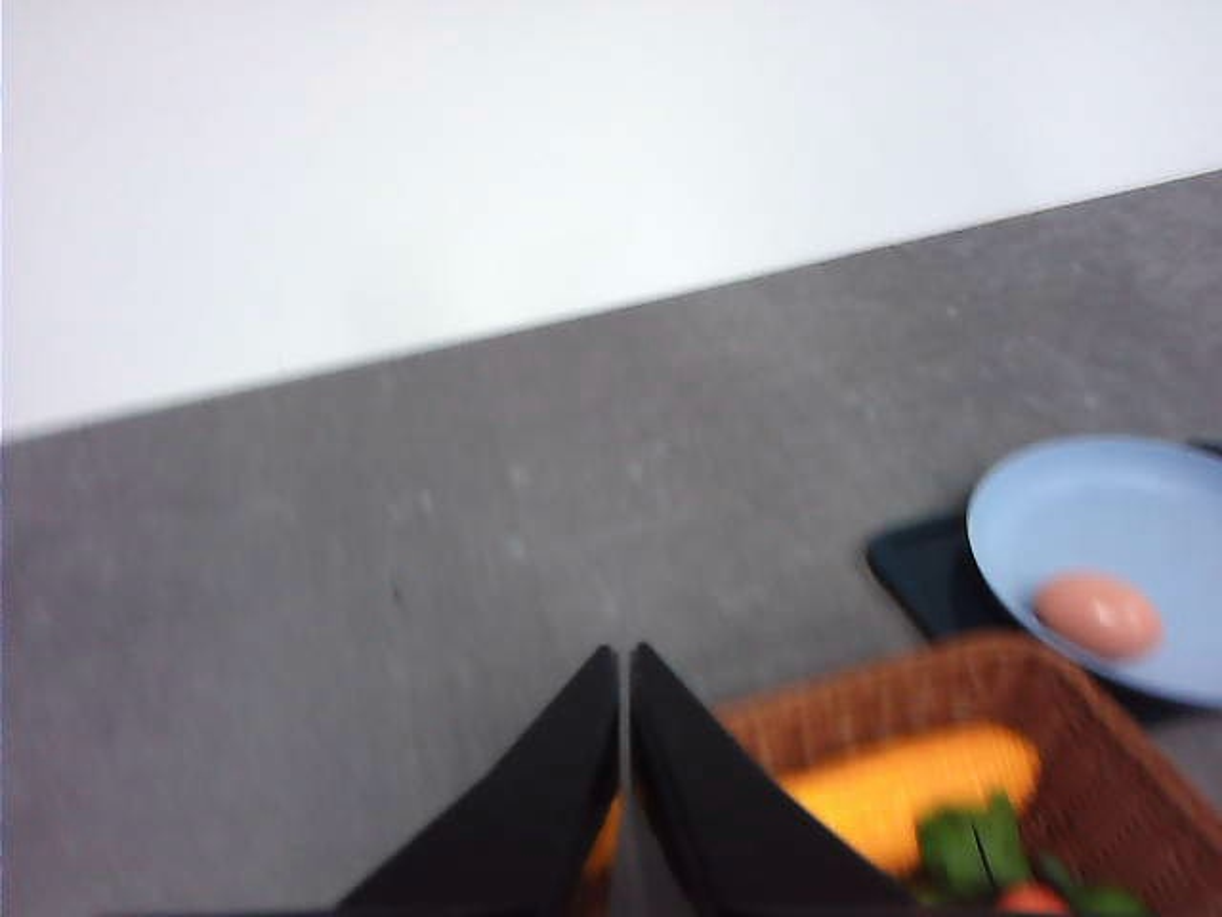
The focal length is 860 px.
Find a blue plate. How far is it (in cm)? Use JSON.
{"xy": [1127, 507], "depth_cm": 55.1}
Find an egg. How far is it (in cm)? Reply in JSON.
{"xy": [1100, 612], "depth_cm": 44.9}
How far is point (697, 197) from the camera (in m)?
0.77
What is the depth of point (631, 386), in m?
0.70
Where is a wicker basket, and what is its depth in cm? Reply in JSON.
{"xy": [1114, 810], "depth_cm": 36.2}
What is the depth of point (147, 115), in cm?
59.9
